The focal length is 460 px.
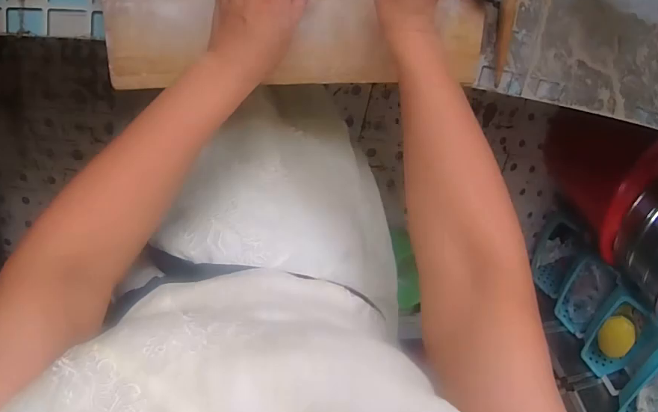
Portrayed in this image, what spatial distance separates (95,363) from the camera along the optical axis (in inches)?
7.94

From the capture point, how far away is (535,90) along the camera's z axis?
0.556 meters

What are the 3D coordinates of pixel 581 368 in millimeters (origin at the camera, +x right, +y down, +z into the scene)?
(944, 597, 1414)

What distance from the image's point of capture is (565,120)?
145.9cm

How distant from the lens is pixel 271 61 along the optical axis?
35.9cm

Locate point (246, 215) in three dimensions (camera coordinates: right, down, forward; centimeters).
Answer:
(-7.6, 0.9, 42.3)

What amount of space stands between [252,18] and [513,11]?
32.0cm

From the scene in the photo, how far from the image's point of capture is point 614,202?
49.92 inches

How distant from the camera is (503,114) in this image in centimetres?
148.4

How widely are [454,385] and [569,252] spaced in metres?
1.736

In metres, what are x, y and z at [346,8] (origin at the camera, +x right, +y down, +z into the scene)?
(0.024, -0.191, 0.423)

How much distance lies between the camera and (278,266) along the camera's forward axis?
0.390 meters

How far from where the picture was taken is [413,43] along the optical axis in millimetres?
365

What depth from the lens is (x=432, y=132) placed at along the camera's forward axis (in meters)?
0.355
